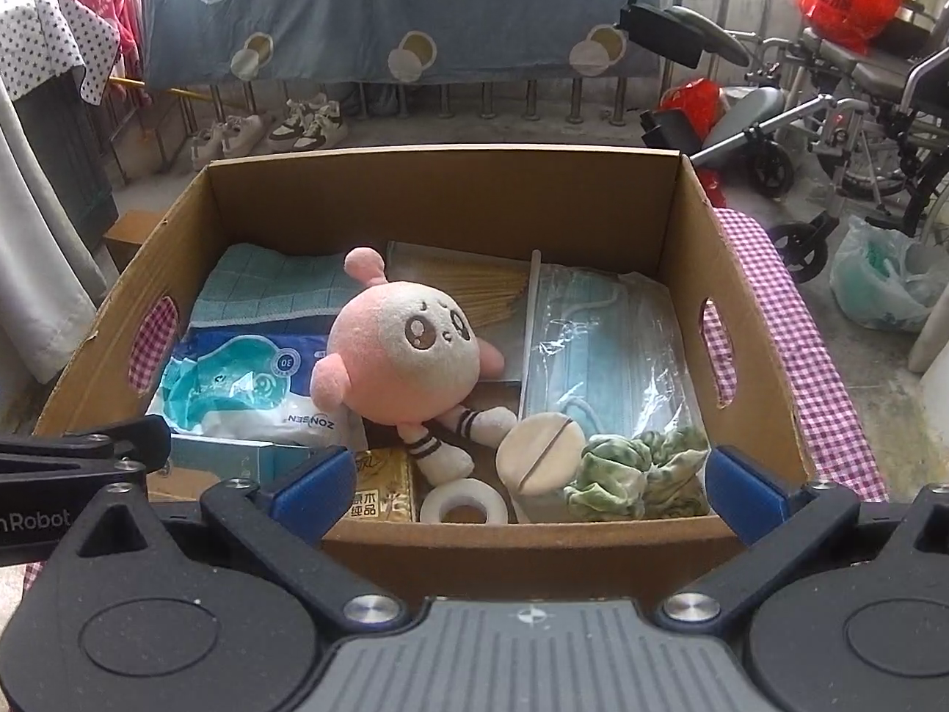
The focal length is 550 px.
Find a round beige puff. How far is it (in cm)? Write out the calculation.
Pixel: (541, 455)
Endpoints: (501, 480), (583, 432)
Span in the image = √((583 - 501)² + (480 - 432)²) = 95 px
Real span ≈ 5.3 cm
Distance = focal length · real span / span in the image = 550 · 5.3 / 95 = 30.7 cm
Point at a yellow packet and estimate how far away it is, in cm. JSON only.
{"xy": [383, 488], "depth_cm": 27.8}
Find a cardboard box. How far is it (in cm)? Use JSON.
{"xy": [449, 180], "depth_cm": 38.3}
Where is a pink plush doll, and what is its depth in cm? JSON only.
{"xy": [405, 356], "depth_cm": 28.6}
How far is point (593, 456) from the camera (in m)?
0.267
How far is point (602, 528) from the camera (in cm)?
18.2
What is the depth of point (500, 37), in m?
1.501
